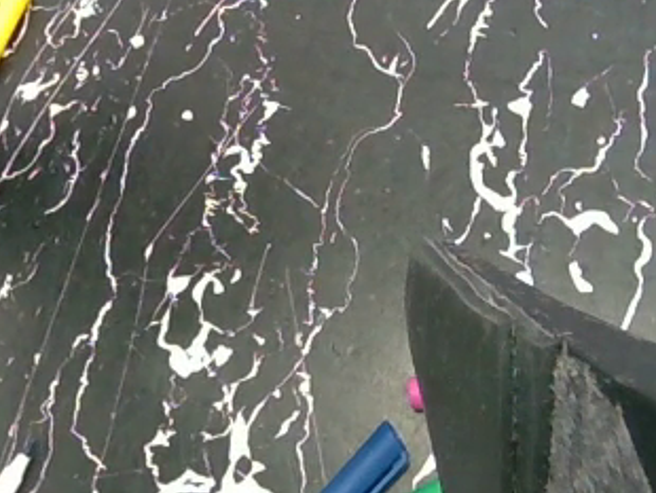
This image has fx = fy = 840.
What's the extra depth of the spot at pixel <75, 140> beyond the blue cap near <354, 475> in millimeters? 72
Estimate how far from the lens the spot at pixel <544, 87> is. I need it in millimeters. 320
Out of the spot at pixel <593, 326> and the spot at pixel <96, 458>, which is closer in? spot at pixel <593, 326>
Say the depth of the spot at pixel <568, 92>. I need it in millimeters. 318
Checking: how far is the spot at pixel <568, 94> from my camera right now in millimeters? 318
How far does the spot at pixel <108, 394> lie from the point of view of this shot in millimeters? 321
